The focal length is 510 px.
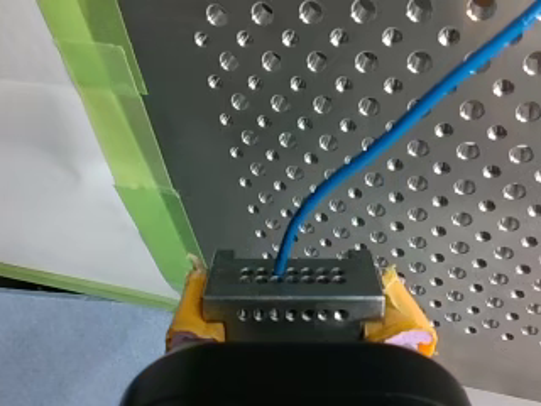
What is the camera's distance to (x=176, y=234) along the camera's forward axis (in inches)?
13.19

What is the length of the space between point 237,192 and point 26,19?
13.3 cm

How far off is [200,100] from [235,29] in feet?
0.15

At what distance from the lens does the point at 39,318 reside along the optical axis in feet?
1.64

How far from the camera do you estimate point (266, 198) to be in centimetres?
28.2

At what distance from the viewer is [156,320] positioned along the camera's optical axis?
1.488 ft

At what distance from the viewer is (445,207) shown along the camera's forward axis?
0.786 ft

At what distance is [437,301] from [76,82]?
23.2 centimetres

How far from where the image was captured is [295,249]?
30.4 cm

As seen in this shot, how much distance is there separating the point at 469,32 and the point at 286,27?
0.224 ft

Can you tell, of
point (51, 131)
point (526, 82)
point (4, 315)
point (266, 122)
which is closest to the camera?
point (526, 82)

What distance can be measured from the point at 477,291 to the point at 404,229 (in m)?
0.06

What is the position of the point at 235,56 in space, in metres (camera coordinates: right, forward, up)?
(-0.015, 0.221, 0.063)

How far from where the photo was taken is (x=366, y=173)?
0.793 ft

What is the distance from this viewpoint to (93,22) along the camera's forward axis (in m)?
0.24

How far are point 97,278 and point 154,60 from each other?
0.25 m

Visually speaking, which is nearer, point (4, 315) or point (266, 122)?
point (266, 122)

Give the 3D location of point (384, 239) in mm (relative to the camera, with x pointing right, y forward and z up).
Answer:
(61, 272, -20)

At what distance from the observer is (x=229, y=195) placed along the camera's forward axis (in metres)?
0.29

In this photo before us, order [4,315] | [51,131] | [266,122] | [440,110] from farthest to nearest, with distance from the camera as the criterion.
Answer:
[4,315] → [51,131] → [266,122] → [440,110]

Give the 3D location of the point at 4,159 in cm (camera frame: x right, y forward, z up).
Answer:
(-17.9, 34.9, 2.9)

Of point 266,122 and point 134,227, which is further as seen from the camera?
point 134,227

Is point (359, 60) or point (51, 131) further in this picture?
point (51, 131)
